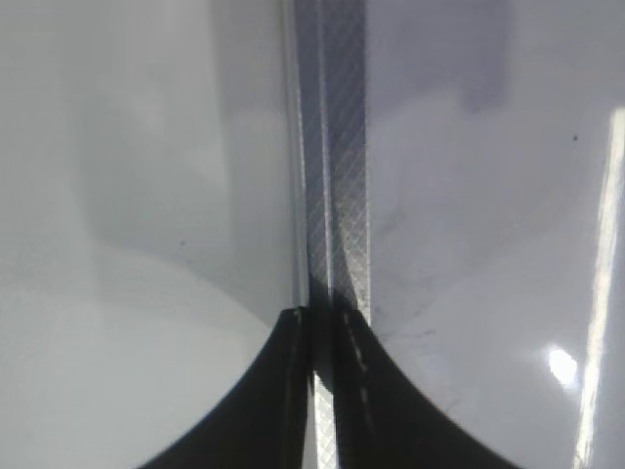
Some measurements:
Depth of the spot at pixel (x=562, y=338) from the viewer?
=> approximately 13.4 cm
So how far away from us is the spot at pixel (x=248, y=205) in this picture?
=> approximately 11.1 cm
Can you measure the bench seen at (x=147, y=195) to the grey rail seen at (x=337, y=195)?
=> approximately 4.2 cm
